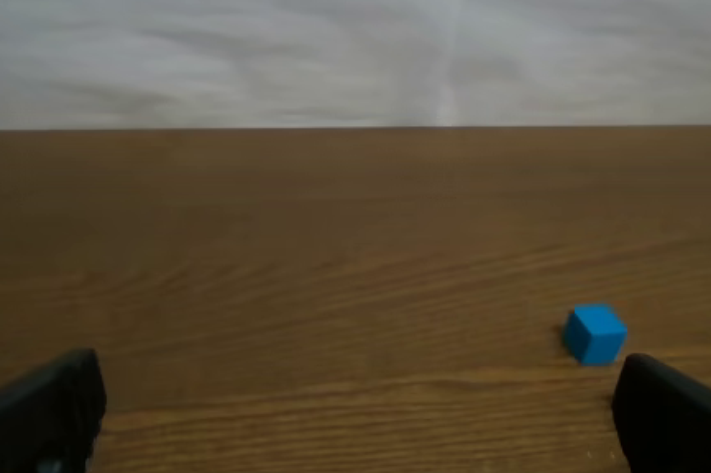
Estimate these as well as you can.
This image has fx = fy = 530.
Input: Find: distance between gripper tips and the blue cube at column 595, row 335. (in mm) Digits only.
Output: 289
